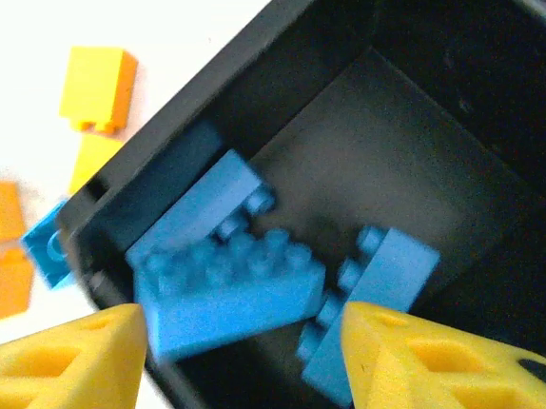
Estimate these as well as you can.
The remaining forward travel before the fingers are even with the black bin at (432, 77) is 0.088 m.
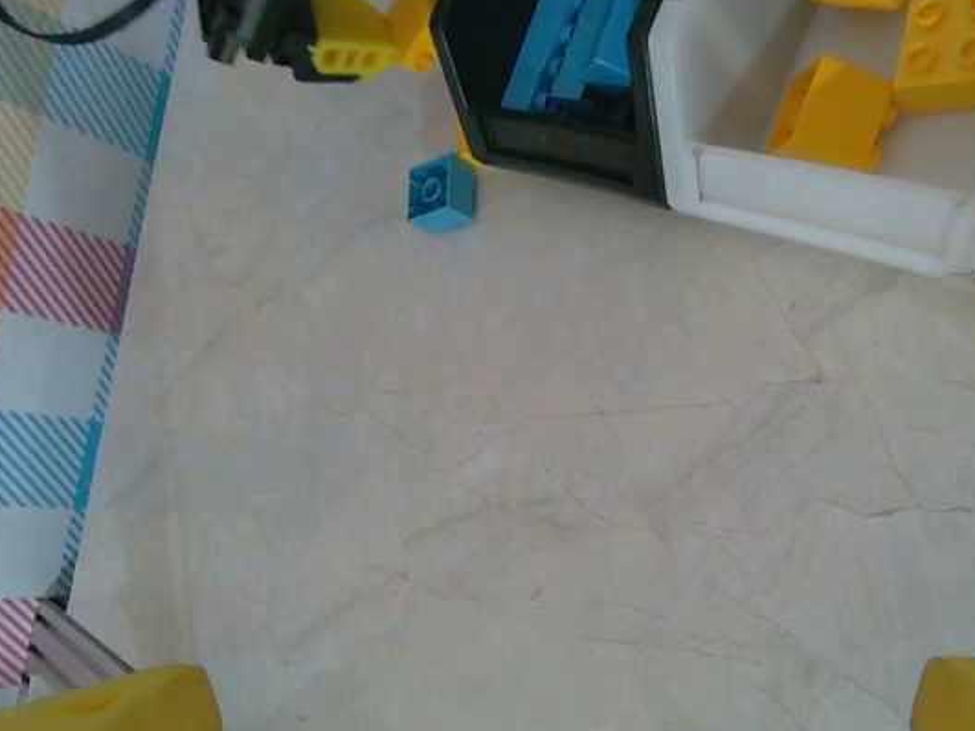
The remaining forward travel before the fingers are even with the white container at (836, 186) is 0.172 m.
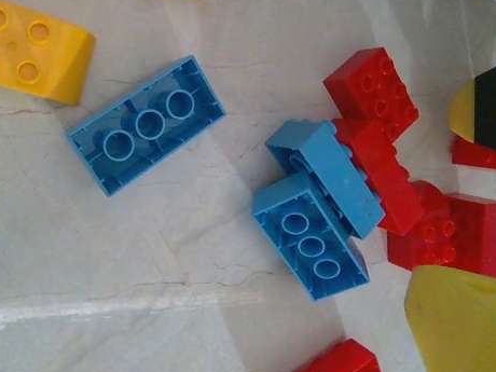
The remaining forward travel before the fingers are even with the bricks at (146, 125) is 0.102 m.
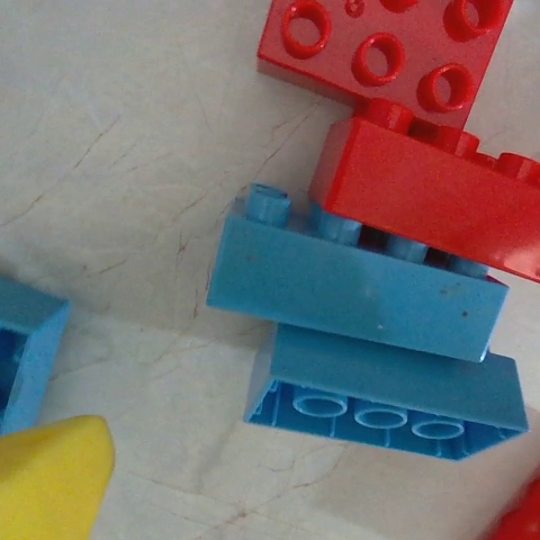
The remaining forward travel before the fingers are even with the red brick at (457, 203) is 0.019 m.
